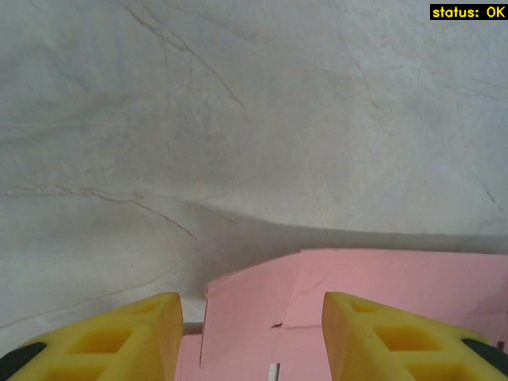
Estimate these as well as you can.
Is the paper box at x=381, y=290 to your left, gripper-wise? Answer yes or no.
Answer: no
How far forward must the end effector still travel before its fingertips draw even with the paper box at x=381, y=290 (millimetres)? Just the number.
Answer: 47
